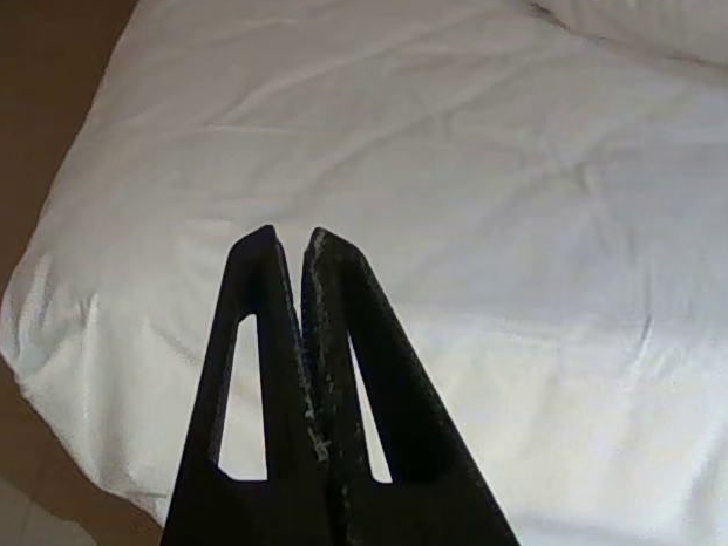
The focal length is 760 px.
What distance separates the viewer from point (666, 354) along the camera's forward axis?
0.497m

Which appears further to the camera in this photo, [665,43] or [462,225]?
[665,43]

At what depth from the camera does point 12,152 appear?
1420 mm

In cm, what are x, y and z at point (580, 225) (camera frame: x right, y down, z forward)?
(14.0, -3.1, 53.0)

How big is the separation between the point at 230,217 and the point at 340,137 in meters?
0.113

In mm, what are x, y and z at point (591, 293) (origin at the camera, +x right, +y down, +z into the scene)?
(139, 13, 503)

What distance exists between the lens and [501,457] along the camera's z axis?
55.0 centimetres

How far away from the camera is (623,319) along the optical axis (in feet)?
1.634

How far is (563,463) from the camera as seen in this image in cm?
55.1

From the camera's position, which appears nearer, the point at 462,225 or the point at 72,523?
the point at 462,225

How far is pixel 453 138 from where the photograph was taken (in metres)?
0.583

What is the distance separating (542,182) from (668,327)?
0.128 m

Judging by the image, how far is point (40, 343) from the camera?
1.649 ft

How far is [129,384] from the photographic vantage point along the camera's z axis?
0.520 m

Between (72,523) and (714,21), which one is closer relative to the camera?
(714,21)

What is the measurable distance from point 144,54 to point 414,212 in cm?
30.9

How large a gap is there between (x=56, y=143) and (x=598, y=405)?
1259mm

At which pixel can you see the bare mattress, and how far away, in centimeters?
(488, 213), 52.8 centimeters
